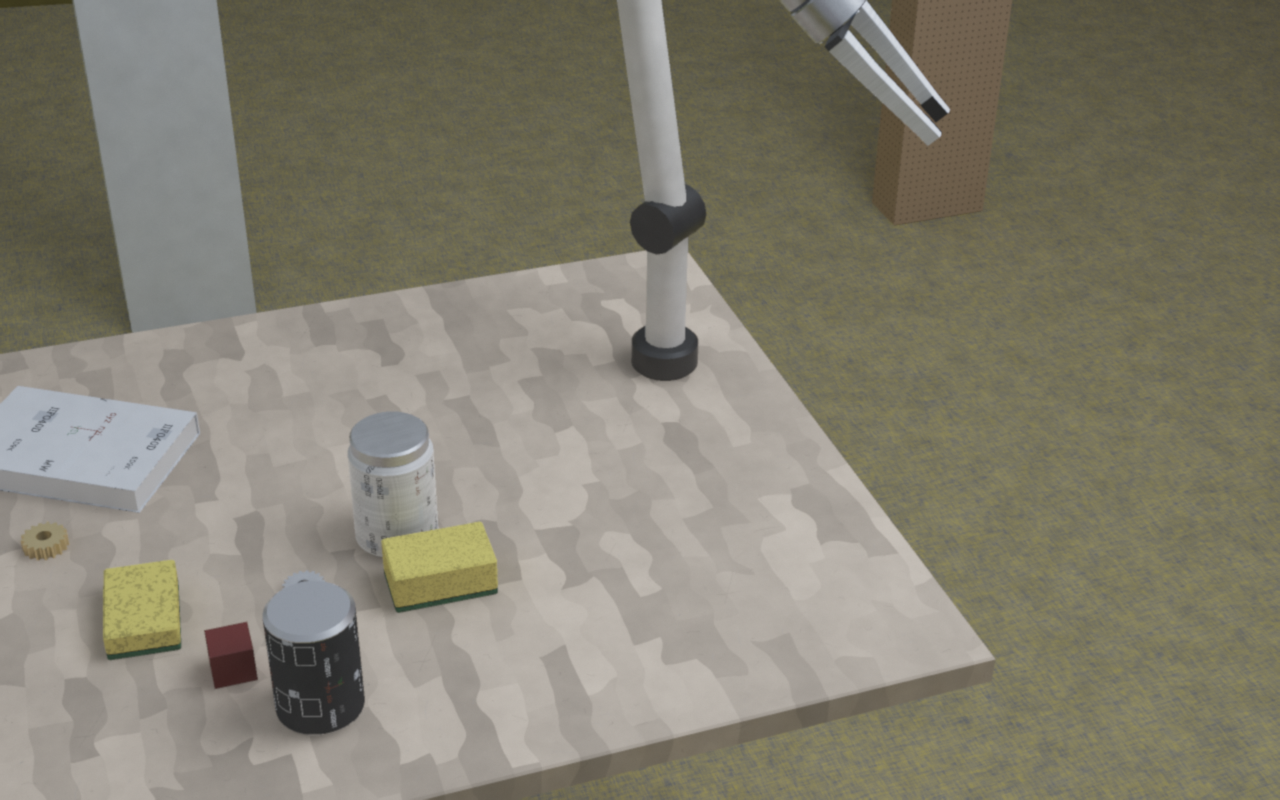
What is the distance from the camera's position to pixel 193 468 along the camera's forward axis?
5.688ft

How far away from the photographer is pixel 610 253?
11.766 feet

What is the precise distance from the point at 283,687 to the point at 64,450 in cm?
45.1

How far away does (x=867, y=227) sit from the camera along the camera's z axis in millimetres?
3695

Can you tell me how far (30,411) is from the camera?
1.764m

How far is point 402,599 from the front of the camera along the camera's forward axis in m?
1.550

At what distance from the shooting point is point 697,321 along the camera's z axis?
1.978 m

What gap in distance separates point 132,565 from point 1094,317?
2298 mm

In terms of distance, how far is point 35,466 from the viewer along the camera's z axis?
1688 mm

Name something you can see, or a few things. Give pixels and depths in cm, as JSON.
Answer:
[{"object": "sponge", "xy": [141, 610], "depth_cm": 151.7}, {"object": "gear", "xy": [44, 541], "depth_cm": 161.5}]

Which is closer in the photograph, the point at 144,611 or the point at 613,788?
the point at 144,611

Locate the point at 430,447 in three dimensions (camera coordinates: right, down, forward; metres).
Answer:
(-0.192, 0.043, 1.593)

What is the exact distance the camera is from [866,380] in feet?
10.522

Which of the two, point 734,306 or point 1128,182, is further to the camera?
point 1128,182

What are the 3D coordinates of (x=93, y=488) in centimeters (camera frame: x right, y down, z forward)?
(-52.4, 8.5, 167.1)

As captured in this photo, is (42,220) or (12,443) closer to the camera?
(12,443)

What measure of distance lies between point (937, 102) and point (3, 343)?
2.247 meters

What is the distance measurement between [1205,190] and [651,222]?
2441 mm
